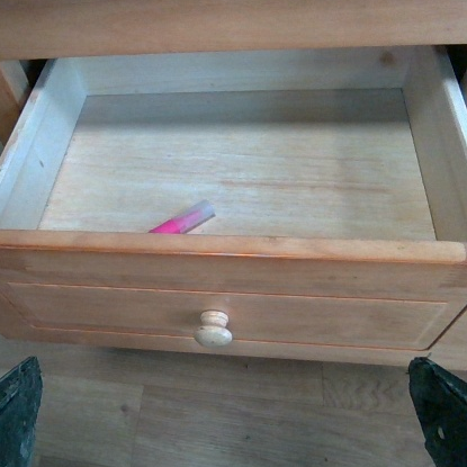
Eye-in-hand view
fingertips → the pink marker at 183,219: 28.3 cm.
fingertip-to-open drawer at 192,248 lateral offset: 0.2 cm left.
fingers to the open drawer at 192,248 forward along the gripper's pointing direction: 13.5 cm.
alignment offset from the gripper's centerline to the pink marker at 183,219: 0.6 cm left, 8.4 cm down.
